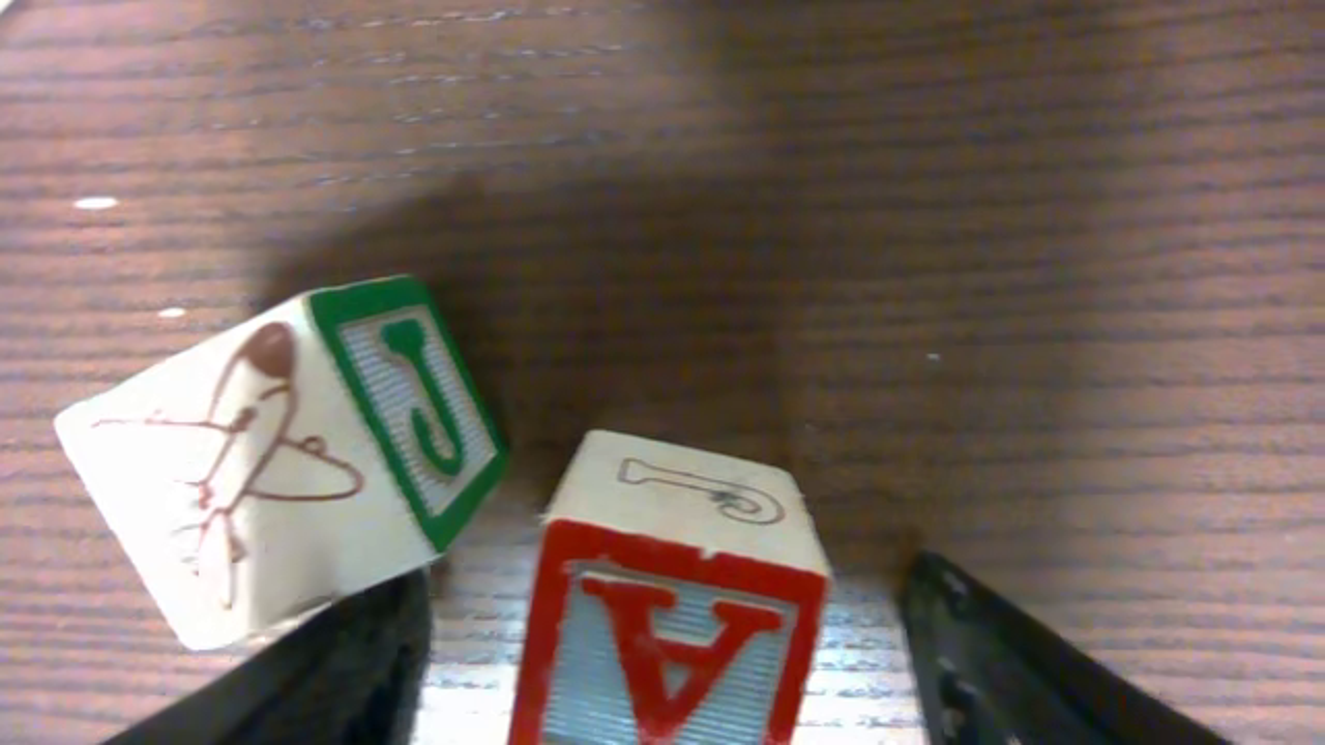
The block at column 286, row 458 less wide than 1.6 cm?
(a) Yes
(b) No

b

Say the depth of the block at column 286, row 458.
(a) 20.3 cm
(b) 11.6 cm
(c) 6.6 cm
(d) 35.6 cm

c

